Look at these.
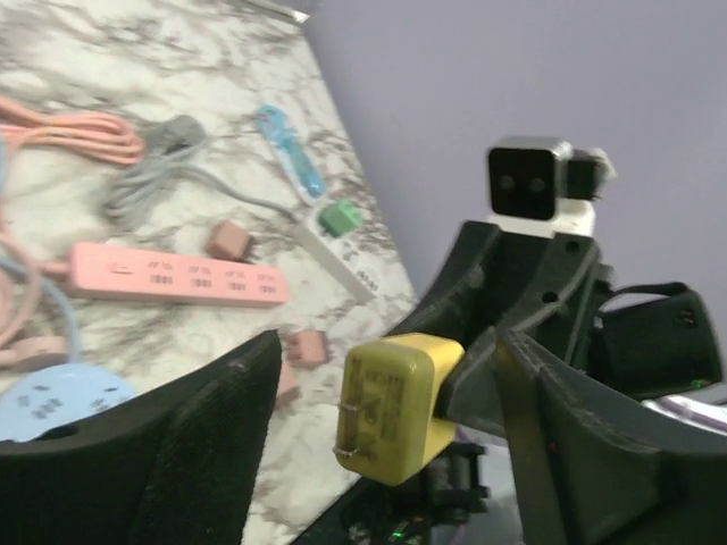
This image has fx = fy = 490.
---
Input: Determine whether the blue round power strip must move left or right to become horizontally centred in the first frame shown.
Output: right
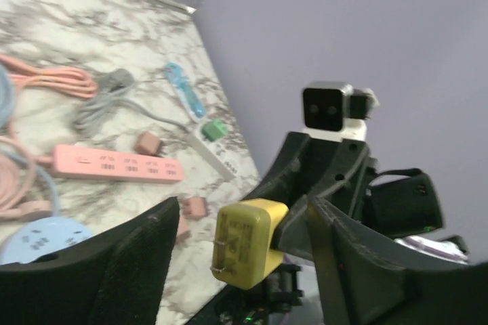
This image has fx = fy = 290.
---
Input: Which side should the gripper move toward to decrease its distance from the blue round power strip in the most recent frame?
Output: left
